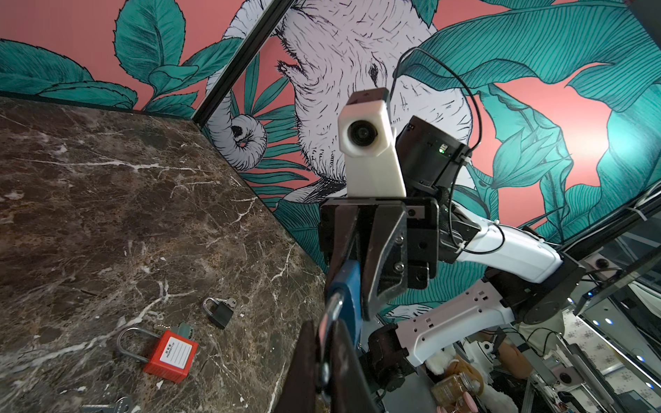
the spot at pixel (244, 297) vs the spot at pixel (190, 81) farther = the spot at pixel (190, 81)
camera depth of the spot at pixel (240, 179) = 70.0 cm
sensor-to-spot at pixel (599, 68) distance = 57.2 cm
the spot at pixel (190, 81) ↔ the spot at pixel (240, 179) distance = 28.6 cm
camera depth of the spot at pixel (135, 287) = 31.6 cm
